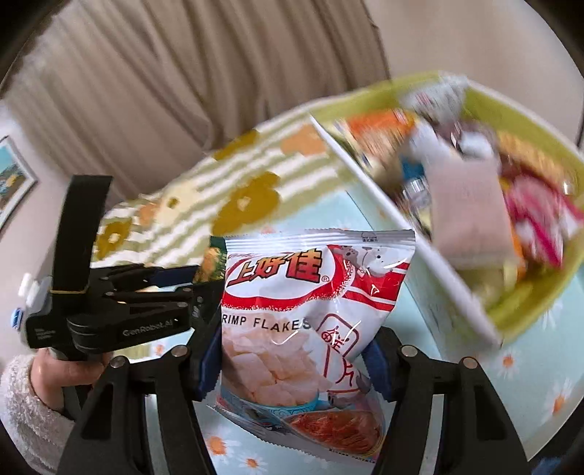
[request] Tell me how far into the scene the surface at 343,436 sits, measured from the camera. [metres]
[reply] Approx. 0.069 m.
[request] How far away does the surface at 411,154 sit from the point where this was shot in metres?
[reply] Approx. 0.179 m.
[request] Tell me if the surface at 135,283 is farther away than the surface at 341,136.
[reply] No.
